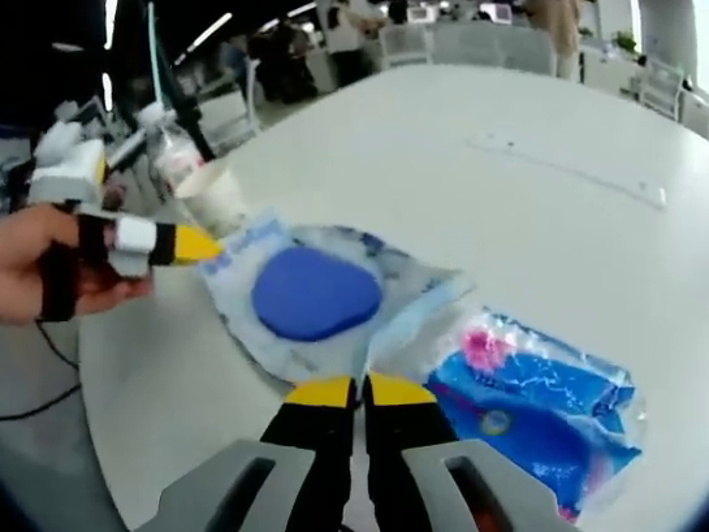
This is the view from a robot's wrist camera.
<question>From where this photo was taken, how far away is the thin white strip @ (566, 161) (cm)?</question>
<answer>24.5 centimetres</answer>
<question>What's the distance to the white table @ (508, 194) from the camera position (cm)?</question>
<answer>23.3 centimetres</answer>
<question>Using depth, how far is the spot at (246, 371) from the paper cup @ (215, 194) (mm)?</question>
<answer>156 millimetres</answer>
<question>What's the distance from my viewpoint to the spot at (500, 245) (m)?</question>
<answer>0.198 metres</answer>
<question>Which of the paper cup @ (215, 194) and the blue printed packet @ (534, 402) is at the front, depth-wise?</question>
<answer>the blue printed packet</answer>
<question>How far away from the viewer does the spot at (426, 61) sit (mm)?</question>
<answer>2137 millimetres</answer>
